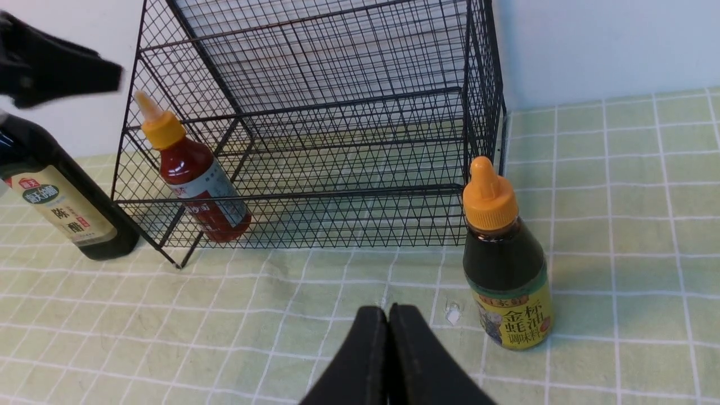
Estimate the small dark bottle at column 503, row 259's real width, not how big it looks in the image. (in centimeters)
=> Approximately 5.0 cm.
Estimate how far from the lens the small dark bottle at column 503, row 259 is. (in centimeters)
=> Around 32.0 cm.
